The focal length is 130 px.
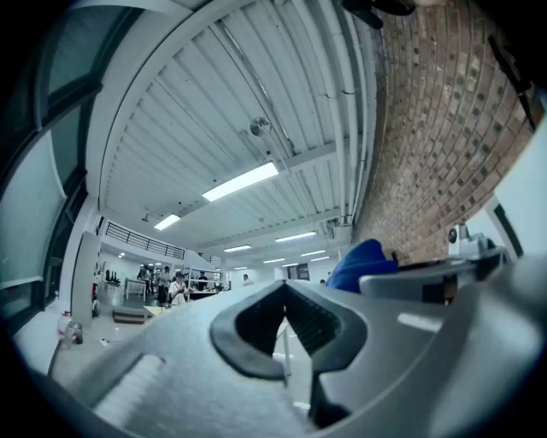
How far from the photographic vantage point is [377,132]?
0.98 meters

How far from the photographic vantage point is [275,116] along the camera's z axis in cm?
117.7

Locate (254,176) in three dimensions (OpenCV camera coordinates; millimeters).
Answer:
(-277, -477, 1466)

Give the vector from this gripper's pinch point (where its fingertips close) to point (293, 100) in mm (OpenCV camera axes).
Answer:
(154, -1233, 916)

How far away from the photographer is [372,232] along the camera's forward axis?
6.683 ft

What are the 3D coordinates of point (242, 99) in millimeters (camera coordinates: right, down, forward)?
(-347, -1155, 974)

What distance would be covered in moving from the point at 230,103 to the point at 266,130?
543 millimetres

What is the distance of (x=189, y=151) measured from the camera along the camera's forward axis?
1.39m

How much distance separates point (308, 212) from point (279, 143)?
1.93 m

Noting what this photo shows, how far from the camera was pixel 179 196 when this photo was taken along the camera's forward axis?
2114 millimetres

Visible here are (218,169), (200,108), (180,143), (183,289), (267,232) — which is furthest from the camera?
(267,232)

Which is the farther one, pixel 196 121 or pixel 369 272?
pixel 196 121

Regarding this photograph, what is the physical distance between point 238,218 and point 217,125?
2.22 metres

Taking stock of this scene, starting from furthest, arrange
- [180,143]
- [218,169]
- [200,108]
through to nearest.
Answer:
[218,169]
[180,143]
[200,108]

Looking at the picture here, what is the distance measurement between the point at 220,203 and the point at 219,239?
2.37 m

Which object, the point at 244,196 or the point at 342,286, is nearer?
the point at 342,286

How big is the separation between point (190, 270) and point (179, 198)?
280.0cm

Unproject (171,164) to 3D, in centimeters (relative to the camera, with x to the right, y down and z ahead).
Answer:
(-156.5, -76.8, 148.8)

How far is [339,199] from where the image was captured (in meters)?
2.71

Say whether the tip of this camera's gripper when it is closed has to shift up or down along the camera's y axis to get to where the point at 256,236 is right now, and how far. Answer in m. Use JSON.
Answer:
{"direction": "down", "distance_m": 0.534}

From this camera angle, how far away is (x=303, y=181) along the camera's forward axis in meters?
2.15

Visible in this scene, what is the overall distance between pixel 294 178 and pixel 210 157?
130.6cm

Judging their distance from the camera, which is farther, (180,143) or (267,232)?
(267,232)

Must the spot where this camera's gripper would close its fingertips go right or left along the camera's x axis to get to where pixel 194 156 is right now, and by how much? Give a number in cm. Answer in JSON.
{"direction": "left", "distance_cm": 114.1}

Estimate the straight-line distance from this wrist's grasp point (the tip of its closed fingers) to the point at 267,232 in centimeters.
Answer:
355.5

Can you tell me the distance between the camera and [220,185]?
1.54 metres

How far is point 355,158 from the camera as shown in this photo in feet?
4.17
